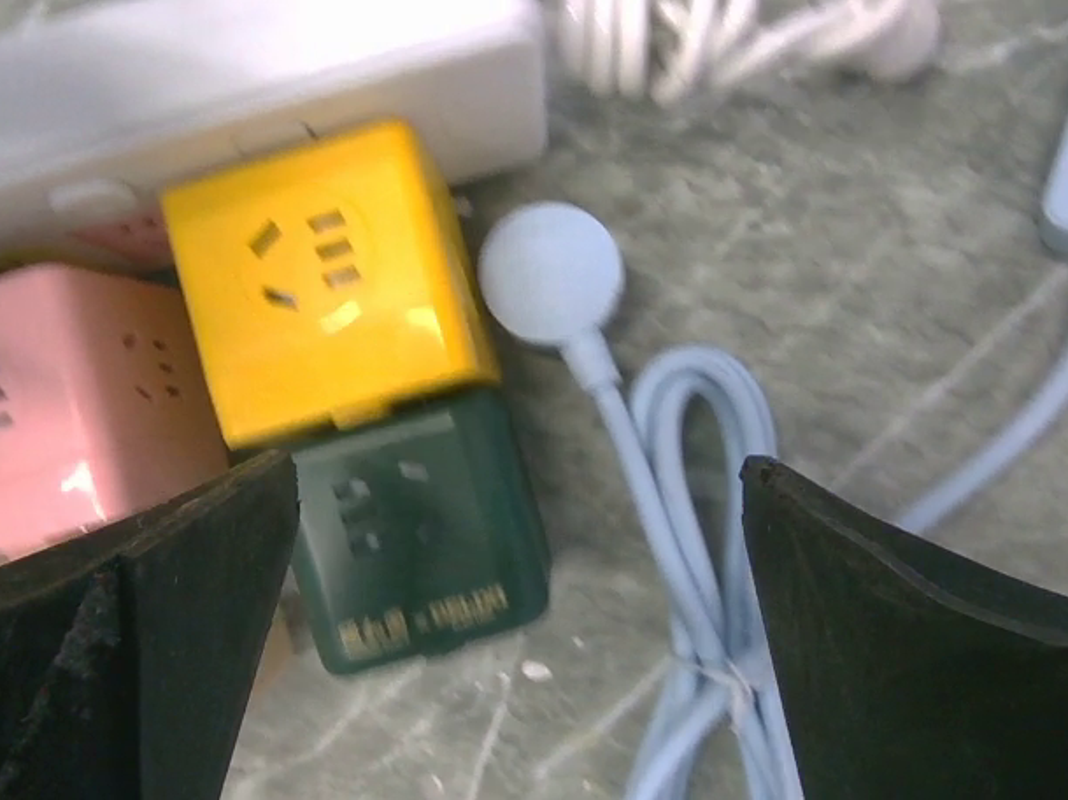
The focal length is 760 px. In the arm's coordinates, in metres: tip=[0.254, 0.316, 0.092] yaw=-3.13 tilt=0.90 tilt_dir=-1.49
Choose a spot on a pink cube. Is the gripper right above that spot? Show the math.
Pink cube: pixel (21, 404)
Spot straight below the gripper: (551, 445)
Error right in the picture ≈ -0.112 m
Error up in the picture ≈ 0.012 m
Picture right, in the arm's axes = (cos(yaw), sin(yaw)) = (cos(-3.13), sin(-3.13)) = (-1.000, -0.012)
Picture up, in the arm's axes = (-sin(yaw), cos(yaw)) = (0.012, -1.000)
Move = error right * picture right + error up * picture up = -0.112 * (-1.000, -0.012) + 0.012 * (0.012, -1.000) = (0.112, -0.011) m
Target = tip + move = (0.254, 0.316) + (0.112, -0.011) = (0.366, 0.305) m
Length of the move = sqrt(0.112^2 + (-0.011)^2) = 0.113 m
Lined up (within 0.02 m)? 0.113 >= 0.02, so no
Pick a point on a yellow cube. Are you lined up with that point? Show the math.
Yellow cube: pixel (316, 242)
Spot straight below the gripper: (551, 445)
Error right in the picture ≈ -0.044 m
Error up in the picture ≈ 0.047 m
Picture right, in the arm's axes = (cos(yaw), sin(yaw)) = (cos(-3.13), sin(-3.13)) = (-1.000, -0.012)
Picture up, in the arm's axes = (-sin(yaw), cos(yaw)) = (0.012, -1.000)
Move = error right * picture right + error up * picture up = -0.044 * (-1.000, -0.012) + 0.047 * (0.012, -1.000) = (0.045, -0.046) m
Target = tip + move = (0.254, 0.316) + (0.045, -0.046) = (0.299, 0.270) m
Length of the move = sqrt(0.045^2 + (-0.046)^2) = 0.064 m
Lined up (within 0.02 m)? 0.064 >= 0.02, so no
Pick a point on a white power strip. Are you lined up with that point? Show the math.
White power strip: pixel (2, 150)
Spot straight below the gripper: (551, 445)
Error right in the picture ≈ -0.100 m
Error up in the picture ≈ 0.062 m
Picture right, in the arm's axes = (cos(yaw), sin(yaw)) = (cos(-3.13), sin(-3.13)) = (-1.000, -0.012)
Picture up, in the arm's axes = (-sin(yaw), cos(yaw)) = (0.012, -1.000)
Move = error right * picture right + error up * picture up = -0.100 * (-1.000, -0.012) + 0.062 * (0.012, -1.000) = (0.101, -0.061) m
Target = tip + move = (0.254, 0.316) + (0.101, -0.061) = (0.355, 0.255) m
Length of the move = sqrt(0.101^2 + (-0.061)^2) = 0.118 m
Lined up (within 0.02 m)? 0.118 >= 0.02, so no
